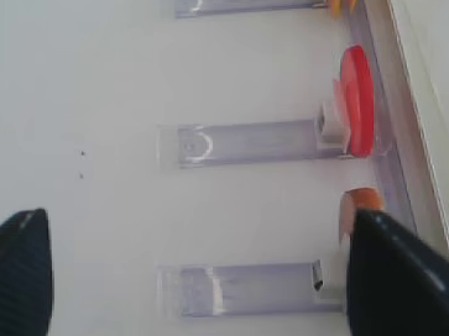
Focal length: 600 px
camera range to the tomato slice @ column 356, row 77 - 41 centimeters
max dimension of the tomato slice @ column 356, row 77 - 8 centimeters
